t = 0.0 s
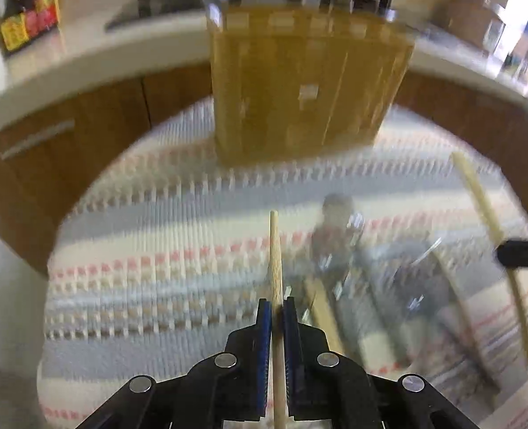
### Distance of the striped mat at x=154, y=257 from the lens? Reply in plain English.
It's about 0.205 m away.

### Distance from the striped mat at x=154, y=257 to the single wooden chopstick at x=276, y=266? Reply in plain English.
Around 0.113 m.

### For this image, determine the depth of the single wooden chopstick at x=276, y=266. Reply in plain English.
About 0.144 m.

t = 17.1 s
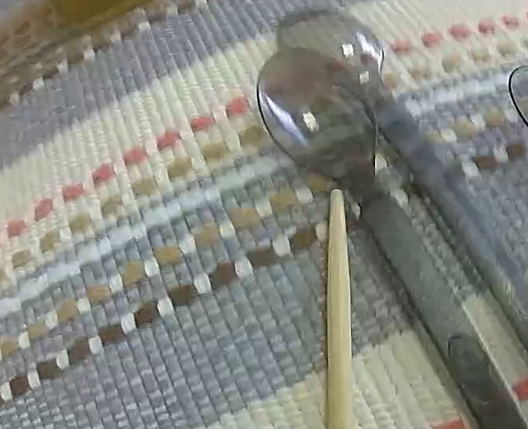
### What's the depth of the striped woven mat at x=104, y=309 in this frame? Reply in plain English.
About 0.151 m.

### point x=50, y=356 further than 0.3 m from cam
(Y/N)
N

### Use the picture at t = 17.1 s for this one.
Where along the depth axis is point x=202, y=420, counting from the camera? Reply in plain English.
0.131 m or so.

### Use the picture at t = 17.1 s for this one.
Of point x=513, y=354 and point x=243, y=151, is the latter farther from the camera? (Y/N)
Y

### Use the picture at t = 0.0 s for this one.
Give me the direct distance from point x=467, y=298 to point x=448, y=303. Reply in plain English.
0.028 m or so.

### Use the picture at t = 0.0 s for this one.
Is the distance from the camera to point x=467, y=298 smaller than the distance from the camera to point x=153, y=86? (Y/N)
Y

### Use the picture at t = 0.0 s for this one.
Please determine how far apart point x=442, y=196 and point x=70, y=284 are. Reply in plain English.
Approximately 0.391 m.

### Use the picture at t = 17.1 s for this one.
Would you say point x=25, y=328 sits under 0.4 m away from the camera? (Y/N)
Y

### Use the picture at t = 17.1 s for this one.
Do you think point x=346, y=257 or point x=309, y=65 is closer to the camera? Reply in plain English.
Point x=346, y=257 is the nearer one.

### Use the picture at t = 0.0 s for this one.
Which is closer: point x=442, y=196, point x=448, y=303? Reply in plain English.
Point x=448, y=303 is the nearer one.

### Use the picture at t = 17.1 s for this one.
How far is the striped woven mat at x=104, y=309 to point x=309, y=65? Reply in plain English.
About 0.109 m, straight-line.

